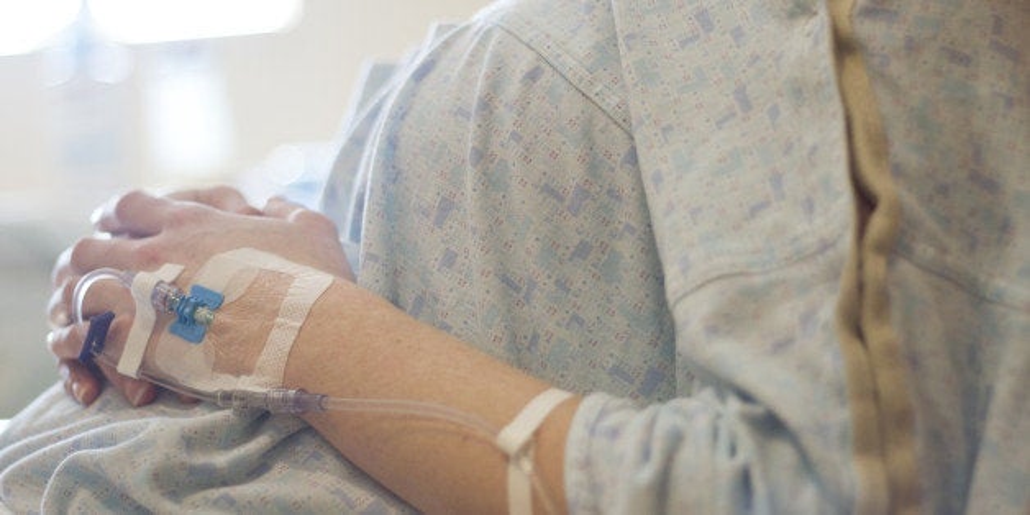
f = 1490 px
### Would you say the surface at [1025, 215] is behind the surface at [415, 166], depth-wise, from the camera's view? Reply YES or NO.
NO

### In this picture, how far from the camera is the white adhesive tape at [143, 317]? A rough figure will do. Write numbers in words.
seven hundred five millimetres

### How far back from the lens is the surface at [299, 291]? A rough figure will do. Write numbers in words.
six hundred eighty millimetres

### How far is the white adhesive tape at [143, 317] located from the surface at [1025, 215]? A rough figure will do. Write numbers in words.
three hundred ninety-eight millimetres

